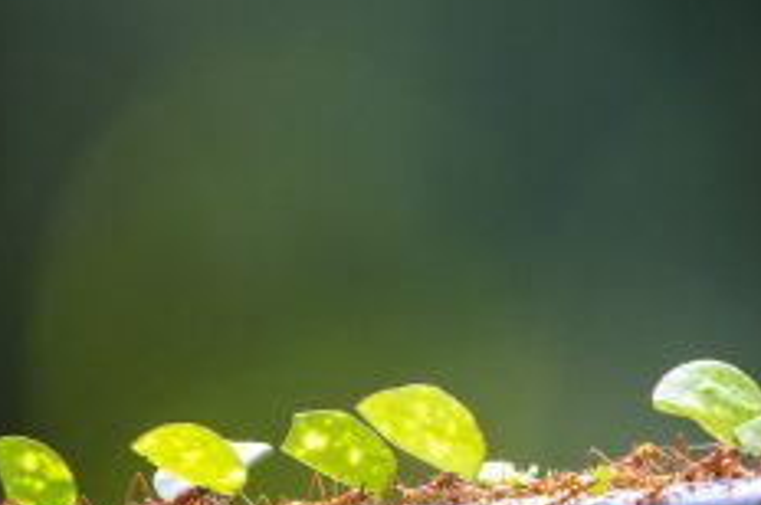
Question: Tell me how long the green leaf fragment at 428,427 is, end to end. Tell me briefly.
Answer: About 14 millimetres, I think.

Question: Set the gripper width for the green leaf fragment at 428,427: how wide is it? Tell me briefly.
Answer: Somewhere near 7 millimetres.

Question: So how far away from us is the green leaf fragment at 428,427 in this picture? Answer in a sentence.
Answer: I'd say 321 millimetres.

